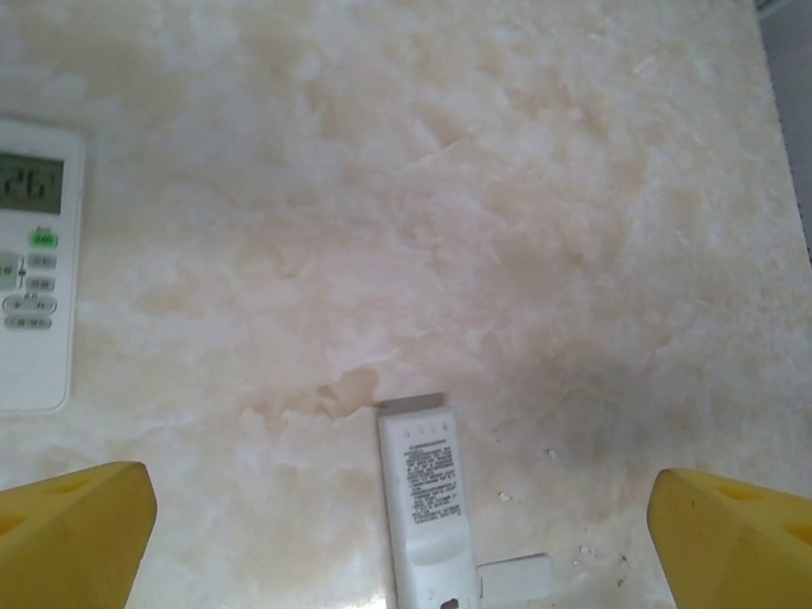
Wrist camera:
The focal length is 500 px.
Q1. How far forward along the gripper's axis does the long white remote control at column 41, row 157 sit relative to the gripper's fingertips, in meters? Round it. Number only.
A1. 0.16

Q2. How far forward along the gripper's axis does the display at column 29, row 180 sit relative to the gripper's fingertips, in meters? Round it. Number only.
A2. 0.16

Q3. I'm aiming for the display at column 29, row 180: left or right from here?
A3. left

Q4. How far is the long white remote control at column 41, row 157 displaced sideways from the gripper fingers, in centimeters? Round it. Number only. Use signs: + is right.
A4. -17

